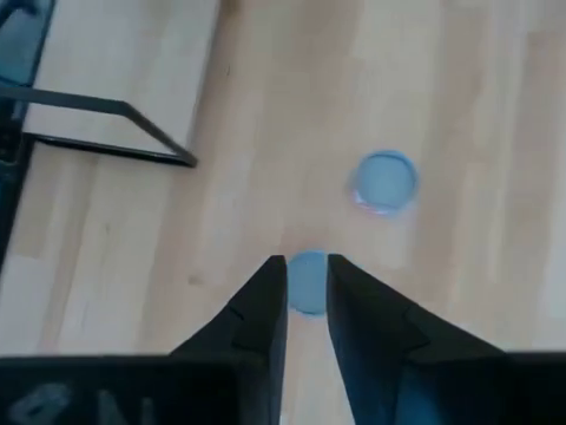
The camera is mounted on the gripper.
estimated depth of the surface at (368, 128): 44.5 centimeters
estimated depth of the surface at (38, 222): 45.9 centimeters
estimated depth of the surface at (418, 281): 41.9 centimeters
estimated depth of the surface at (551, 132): 42.9 centimeters
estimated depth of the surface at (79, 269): 44.8 centimeters
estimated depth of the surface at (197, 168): 45.3 centimeters
